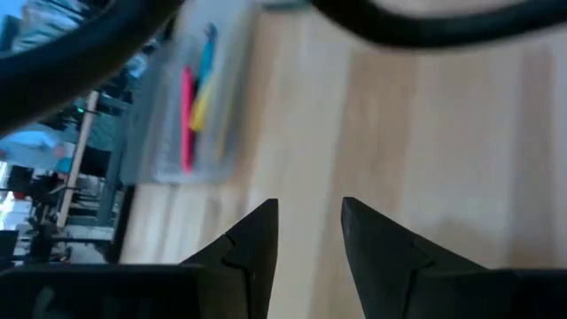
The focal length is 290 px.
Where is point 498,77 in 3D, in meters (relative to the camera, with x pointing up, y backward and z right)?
(0.035, -0.117, 0.088)

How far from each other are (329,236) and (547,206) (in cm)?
10.0

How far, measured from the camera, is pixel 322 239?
0.171m

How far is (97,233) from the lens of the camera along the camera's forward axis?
2.824 metres

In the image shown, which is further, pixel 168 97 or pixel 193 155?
pixel 168 97

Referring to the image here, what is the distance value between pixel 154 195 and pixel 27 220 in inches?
122.68

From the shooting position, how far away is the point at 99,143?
2843 mm

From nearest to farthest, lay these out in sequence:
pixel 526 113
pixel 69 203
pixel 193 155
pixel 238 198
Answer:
pixel 526 113, pixel 238 198, pixel 193 155, pixel 69 203

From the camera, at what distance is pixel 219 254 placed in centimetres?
6.4

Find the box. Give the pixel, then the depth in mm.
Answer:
(151, 133), 468 mm

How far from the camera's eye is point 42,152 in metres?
2.773

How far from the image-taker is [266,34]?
278 mm

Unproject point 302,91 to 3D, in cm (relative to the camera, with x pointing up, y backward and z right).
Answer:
(5.3, -21.6, 1.3)

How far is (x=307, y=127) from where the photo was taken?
20.3 centimetres

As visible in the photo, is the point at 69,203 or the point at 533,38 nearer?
the point at 533,38

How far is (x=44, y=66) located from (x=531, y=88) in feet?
0.483

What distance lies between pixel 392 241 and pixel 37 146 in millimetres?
3637

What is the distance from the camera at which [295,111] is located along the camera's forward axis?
0.218 meters
